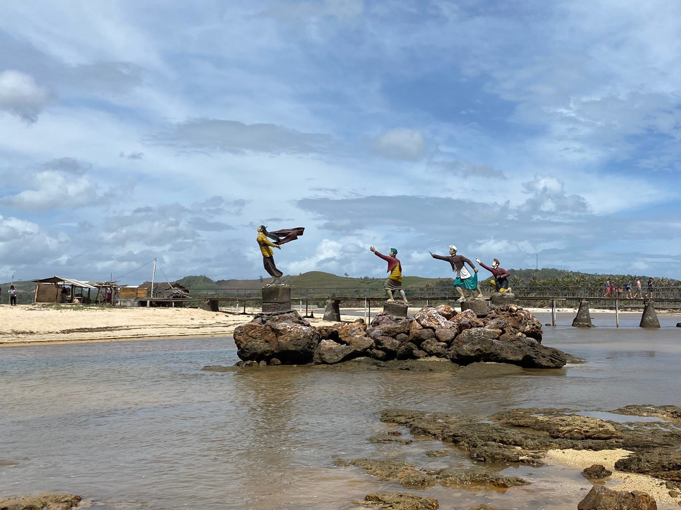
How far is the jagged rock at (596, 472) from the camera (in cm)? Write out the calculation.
Edges: (580, 473), (611, 471)
Real span ≈ 32.9 cm
Apparent span = √((611 − 580)² + (473 − 471)²) = 31 px
Focal length ≈ 540 px
Distance from the camera = focal length × real span / apparent span = 540 × 32.9 / 31 = 573.1 cm
